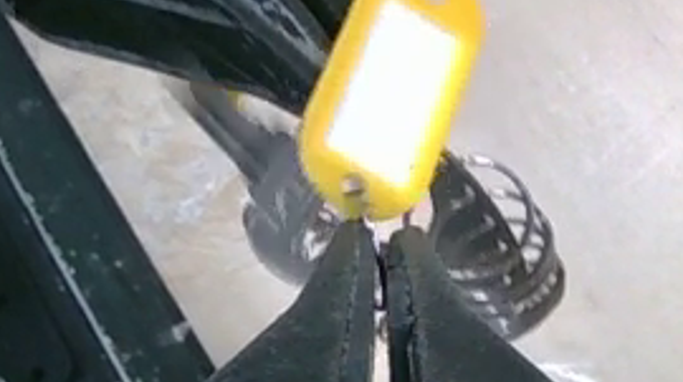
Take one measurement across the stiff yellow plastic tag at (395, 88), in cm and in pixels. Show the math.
Physical size ~ 2.1 cm
Endpoints: (328, 62), (455, 111)
Size in the image = sqrt((455 - 328)**2 + (111 - 62)**2) = 136 px
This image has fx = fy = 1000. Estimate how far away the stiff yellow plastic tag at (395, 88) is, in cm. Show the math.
Depth = focal length * physical size / size in the image = 1000 * 2.1 / 136 = 15.4 cm
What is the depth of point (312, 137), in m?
0.147
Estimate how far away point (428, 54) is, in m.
0.156
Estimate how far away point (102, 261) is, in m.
0.458
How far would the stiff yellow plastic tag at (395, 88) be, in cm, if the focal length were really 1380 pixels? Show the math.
Depth = focal length * physical size / size in the image = 1380 * 2.1 / 136 = 21.3 cm
